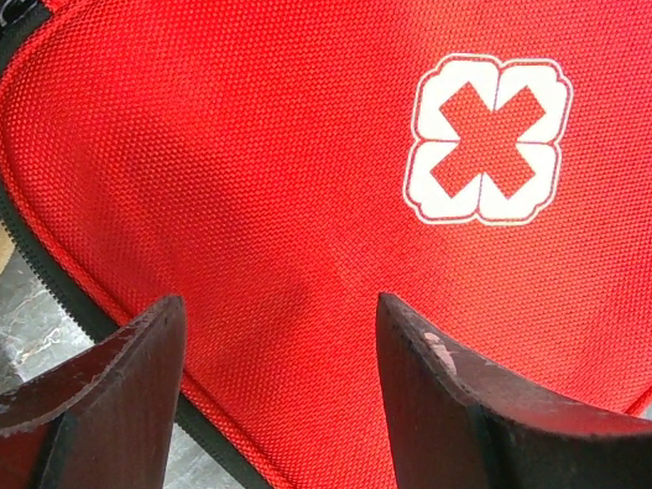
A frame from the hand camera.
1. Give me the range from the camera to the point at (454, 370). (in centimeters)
9.2 cm
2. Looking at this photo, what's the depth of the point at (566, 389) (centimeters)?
19.1 cm
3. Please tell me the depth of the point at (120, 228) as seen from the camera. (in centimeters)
15.1 cm
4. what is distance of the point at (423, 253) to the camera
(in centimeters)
17.5 cm
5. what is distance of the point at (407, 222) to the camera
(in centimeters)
17.2 cm
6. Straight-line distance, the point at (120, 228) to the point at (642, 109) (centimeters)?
17.5 cm
